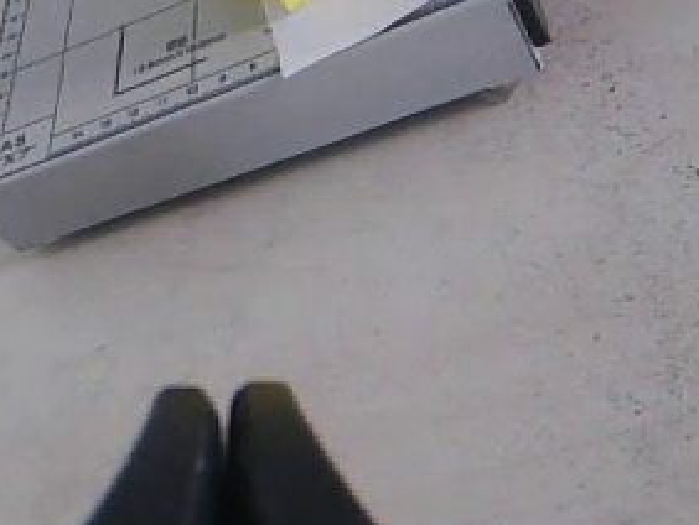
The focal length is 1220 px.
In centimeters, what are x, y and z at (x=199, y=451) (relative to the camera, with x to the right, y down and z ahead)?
(-1.2, 1.5, 10.1)

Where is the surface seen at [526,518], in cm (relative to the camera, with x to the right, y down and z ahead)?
(3.8, 5.6, 28.1)

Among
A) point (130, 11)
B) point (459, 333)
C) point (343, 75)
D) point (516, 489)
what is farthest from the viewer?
point (130, 11)

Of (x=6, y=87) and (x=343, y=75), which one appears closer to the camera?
(x=343, y=75)

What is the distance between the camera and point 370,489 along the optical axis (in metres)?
0.301

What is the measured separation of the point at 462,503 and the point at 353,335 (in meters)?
0.058

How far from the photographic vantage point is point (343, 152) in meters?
0.369

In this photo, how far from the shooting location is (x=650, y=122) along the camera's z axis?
12.90 inches

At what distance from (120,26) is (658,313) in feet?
0.640

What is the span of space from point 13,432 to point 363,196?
0.125 metres

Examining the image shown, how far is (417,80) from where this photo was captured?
343 mm

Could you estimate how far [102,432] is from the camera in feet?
1.135

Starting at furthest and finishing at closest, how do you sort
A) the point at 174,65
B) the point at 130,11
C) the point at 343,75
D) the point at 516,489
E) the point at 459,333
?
the point at 130,11 > the point at 174,65 > the point at 343,75 > the point at 459,333 > the point at 516,489

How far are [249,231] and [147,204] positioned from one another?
1.43 inches

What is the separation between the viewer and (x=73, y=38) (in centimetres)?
39.9

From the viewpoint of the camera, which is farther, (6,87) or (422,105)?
(6,87)

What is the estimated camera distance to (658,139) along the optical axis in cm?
32.3

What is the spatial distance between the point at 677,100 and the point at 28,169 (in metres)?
0.189

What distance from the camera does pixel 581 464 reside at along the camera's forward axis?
11.12 inches

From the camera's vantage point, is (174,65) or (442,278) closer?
(442,278)

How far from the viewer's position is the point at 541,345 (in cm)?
30.3

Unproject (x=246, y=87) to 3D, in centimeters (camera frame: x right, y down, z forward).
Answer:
(-2.9, -5.0, 34.5)

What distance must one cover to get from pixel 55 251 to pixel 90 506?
0.329 ft
